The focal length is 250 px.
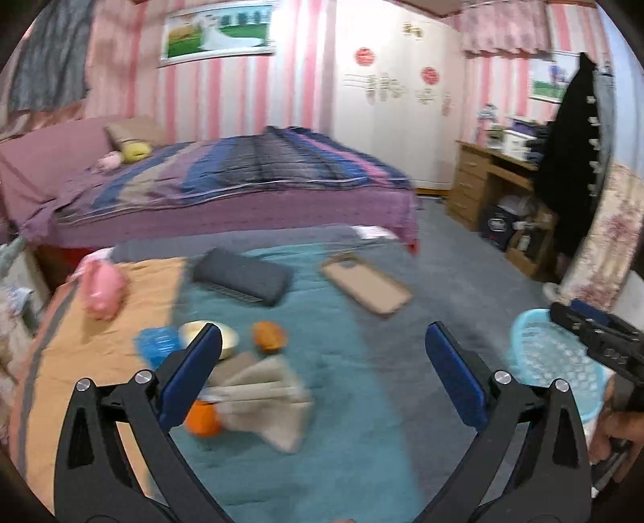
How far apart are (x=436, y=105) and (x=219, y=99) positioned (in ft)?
7.661

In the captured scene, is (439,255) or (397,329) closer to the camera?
(397,329)

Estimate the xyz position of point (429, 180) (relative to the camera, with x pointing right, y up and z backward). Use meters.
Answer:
(1.214, 0.848, -2.532)

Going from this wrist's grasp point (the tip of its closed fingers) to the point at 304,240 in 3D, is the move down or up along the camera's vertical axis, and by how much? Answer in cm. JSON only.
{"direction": "up", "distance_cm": 6.4}

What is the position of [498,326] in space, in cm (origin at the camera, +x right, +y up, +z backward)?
(85.0, -33.8, -94.6)

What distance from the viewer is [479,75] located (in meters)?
1.778

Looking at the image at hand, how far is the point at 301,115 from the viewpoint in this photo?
8.055 feet

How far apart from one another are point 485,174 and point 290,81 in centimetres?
216.6

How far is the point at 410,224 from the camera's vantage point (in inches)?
40.91

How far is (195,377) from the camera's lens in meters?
0.080

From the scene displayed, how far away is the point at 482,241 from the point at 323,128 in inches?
74.51

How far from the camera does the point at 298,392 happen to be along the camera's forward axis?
0.206m

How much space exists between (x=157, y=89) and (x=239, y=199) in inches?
95.82

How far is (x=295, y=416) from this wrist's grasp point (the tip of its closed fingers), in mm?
128

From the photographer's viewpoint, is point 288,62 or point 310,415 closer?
point 310,415

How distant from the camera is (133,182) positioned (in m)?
0.851

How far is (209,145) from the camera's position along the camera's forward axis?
165.4 cm

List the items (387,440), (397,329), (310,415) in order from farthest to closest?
(397,329) > (310,415) > (387,440)

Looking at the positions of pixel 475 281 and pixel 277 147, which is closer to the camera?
pixel 475 281

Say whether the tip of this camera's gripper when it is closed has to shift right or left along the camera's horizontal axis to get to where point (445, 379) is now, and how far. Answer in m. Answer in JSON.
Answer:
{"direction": "right", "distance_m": 0.051}

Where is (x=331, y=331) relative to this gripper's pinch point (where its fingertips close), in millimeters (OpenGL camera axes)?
(13, -60, -171)

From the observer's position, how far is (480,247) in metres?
1.635

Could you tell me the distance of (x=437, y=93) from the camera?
2.022m

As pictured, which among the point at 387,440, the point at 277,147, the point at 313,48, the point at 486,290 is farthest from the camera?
the point at 313,48

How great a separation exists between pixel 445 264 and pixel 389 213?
0.653 m

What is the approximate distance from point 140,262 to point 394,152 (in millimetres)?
2448

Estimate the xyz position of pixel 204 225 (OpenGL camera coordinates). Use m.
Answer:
(-0.440, 0.115, -0.856)
